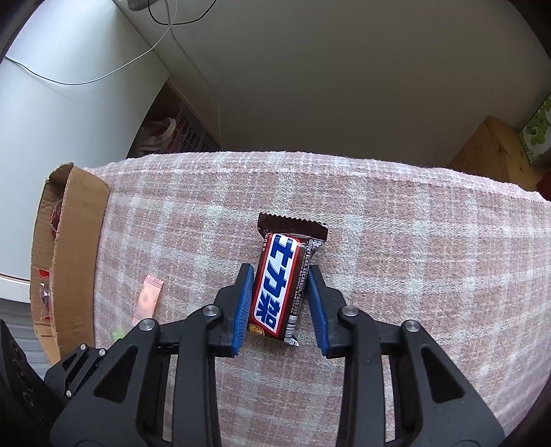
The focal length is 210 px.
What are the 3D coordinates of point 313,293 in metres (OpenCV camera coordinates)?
(0.018, 0.037, 0.098)

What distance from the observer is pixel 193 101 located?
586 mm

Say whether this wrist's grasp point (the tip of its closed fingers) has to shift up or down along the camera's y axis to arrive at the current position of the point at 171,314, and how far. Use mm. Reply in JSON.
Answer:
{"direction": "down", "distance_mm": 40}

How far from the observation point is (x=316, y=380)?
4.18 inches

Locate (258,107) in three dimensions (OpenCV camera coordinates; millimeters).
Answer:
(-55, -324, 568)

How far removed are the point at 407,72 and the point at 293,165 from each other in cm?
46.0

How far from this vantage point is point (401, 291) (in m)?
0.11

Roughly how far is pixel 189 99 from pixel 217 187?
60.3 centimetres

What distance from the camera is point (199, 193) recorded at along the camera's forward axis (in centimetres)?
16.1

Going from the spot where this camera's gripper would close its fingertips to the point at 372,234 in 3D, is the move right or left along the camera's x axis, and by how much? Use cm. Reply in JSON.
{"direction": "right", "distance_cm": 5.9}

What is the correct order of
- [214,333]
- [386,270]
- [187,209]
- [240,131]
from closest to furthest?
[214,333]
[386,270]
[187,209]
[240,131]

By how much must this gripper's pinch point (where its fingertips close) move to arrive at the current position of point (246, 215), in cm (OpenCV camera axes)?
(-2.2, -3.8, 1.7)

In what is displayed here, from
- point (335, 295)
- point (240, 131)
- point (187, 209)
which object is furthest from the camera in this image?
point (240, 131)

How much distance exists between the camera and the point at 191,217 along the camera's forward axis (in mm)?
157

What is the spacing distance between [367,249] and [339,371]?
0.271 feet

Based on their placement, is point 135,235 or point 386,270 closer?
point 386,270

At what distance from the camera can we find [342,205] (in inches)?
5.22

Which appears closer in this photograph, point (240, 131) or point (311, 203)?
point (311, 203)

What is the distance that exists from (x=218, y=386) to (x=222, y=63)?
0.60 metres

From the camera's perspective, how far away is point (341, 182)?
0.14m

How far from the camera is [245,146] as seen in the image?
0.79m

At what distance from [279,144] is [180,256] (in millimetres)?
657

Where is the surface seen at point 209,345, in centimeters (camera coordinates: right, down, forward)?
(-2.4, 4.7, 6.4)

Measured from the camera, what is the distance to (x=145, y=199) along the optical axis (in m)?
0.17

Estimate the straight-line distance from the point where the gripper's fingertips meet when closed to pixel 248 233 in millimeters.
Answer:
35

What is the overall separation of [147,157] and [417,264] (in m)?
0.27

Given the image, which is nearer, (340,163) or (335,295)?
(335,295)
